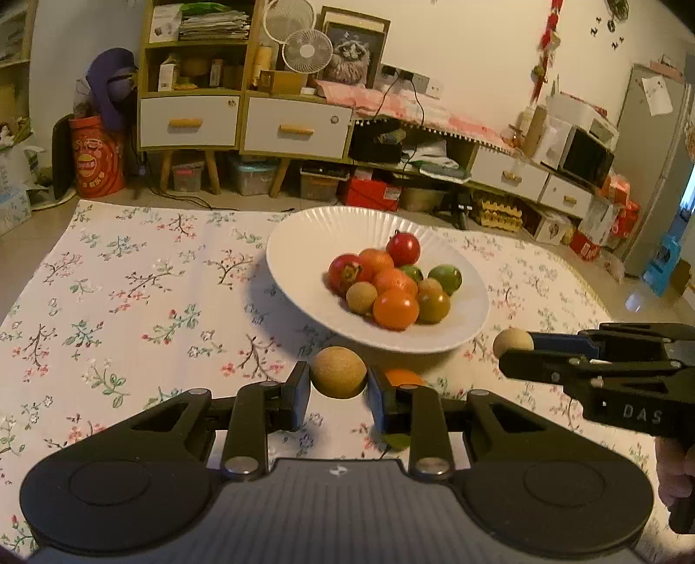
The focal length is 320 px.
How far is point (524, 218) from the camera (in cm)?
151.2
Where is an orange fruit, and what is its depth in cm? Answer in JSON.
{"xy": [396, 310], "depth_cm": 24.3}
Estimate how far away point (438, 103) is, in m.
1.239
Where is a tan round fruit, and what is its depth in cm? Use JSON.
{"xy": [360, 296], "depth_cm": 25.7}
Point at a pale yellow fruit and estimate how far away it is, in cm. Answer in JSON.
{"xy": [339, 372], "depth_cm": 14.1}
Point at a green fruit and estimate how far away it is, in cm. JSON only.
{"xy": [447, 275], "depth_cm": 29.1}
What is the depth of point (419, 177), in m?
1.210
